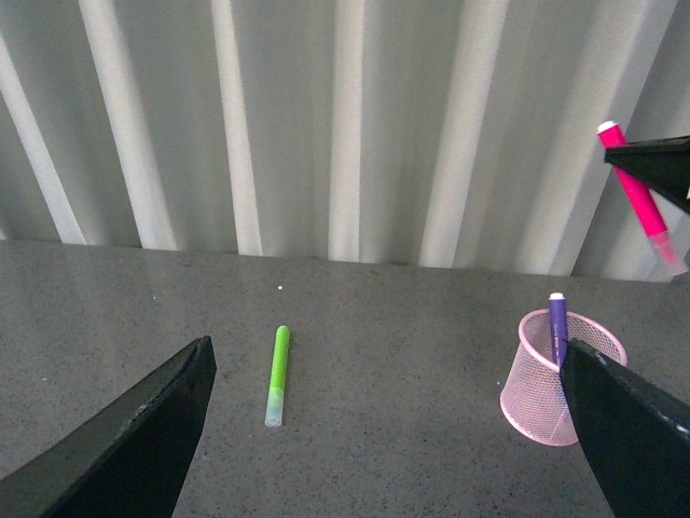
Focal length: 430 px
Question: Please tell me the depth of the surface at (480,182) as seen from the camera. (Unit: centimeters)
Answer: ~60.7 centimetres

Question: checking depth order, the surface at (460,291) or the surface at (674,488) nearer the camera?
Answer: the surface at (674,488)

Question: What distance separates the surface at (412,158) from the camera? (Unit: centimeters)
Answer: ~61.6 centimetres

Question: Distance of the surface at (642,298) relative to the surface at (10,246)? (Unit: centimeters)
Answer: ~98.6 centimetres

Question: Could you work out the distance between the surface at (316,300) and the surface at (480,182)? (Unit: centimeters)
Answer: ~28.3 centimetres

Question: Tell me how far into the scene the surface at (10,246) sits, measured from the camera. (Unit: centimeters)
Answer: ~69.0 centimetres

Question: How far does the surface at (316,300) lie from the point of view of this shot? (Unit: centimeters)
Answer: ~58.8 centimetres

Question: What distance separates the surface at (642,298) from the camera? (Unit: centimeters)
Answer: ~62.9 centimetres

